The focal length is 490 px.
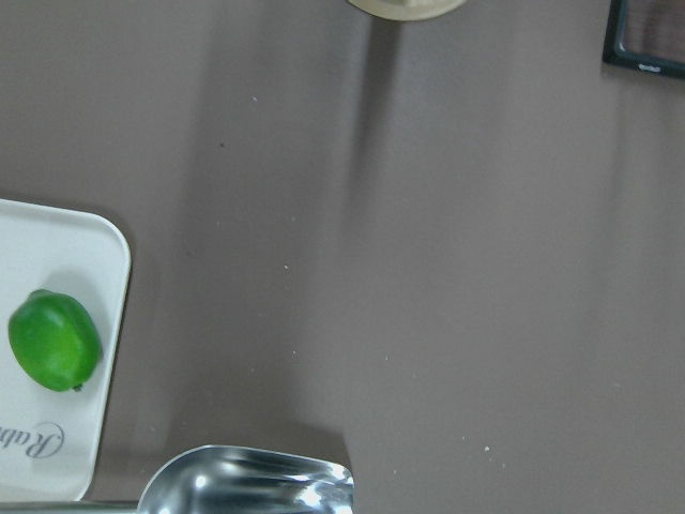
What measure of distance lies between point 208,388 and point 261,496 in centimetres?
8.6

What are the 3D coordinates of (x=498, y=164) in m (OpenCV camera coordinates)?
(0.120, -0.071, 0.384)

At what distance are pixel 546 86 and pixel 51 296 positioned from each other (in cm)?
39.7

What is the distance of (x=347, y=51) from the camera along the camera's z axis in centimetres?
38.6

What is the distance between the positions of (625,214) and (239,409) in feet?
1.090

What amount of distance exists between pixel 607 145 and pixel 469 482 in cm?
28.0

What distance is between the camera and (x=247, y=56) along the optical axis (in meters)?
0.385

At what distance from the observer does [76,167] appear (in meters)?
0.379

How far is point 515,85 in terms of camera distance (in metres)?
0.387

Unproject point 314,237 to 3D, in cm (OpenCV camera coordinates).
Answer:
(-2.3, -1.4, 37.9)

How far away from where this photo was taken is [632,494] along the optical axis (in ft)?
1.227

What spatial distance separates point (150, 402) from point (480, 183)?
301 mm

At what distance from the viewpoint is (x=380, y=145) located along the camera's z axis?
383mm

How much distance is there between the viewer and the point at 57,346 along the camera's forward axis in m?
0.331

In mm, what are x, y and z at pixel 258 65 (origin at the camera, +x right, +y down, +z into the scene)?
(-66, -147, 385)

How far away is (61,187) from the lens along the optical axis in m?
0.378

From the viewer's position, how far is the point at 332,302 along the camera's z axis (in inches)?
14.85

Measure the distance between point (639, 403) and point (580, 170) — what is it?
184mm
